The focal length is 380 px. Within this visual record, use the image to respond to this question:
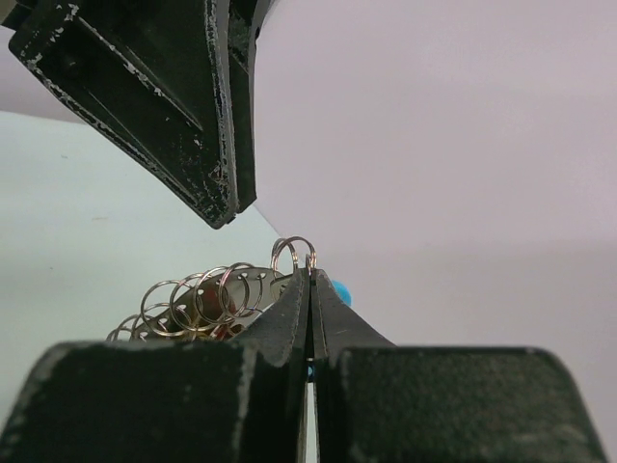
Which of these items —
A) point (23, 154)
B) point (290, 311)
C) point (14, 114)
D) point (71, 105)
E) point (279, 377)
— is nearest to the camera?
point (279, 377)

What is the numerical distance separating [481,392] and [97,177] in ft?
2.245

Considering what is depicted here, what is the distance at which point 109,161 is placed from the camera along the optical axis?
2.134 feet

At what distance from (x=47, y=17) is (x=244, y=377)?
138mm

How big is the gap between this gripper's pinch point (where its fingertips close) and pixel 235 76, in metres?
0.095

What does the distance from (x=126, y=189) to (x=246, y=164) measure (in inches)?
21.03

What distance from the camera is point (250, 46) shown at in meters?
0.174

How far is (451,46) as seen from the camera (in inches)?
25.64

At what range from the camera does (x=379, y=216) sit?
0.742 meters

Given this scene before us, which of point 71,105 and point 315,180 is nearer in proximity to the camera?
point 71,105

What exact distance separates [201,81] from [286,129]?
71.0cm

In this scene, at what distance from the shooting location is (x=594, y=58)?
22.15 inches

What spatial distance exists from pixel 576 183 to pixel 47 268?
29.44 inches

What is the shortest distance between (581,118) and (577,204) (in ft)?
0.434

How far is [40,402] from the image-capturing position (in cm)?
3.2

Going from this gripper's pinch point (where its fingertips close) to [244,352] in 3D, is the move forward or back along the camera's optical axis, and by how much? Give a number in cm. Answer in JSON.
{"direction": "back", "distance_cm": 11.4}

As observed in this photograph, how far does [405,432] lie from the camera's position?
3.0 centimetres

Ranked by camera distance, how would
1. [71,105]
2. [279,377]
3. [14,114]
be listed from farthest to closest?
[14,114], [71,105], [279,377]

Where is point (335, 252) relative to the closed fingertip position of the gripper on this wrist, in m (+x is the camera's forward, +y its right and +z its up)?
(0.642, 0.050, -0.021)

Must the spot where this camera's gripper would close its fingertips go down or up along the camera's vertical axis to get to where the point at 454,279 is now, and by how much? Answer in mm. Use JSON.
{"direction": "down", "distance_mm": 65}

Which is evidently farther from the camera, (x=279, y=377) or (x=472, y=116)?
(x=472, y=116)

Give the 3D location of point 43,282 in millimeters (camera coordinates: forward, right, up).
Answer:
(415, -300, -53)

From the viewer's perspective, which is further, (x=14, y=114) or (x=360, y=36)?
(x=360, y=36)

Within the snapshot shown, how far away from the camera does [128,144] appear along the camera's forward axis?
138 mm

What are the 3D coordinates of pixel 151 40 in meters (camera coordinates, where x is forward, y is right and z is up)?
(0.128, -0.055, 0.067)

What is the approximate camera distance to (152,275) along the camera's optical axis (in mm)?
523

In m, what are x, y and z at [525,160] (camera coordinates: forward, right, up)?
(0.616, 0.351, 0.122)
